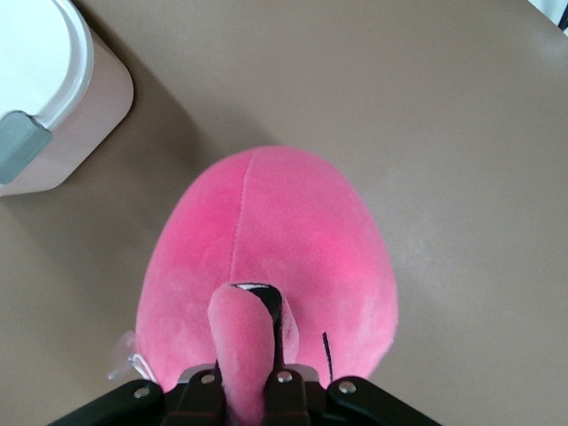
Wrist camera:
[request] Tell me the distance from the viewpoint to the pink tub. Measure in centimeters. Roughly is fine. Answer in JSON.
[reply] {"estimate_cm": 37}
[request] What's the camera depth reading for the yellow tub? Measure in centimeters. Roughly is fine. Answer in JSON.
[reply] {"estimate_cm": null}
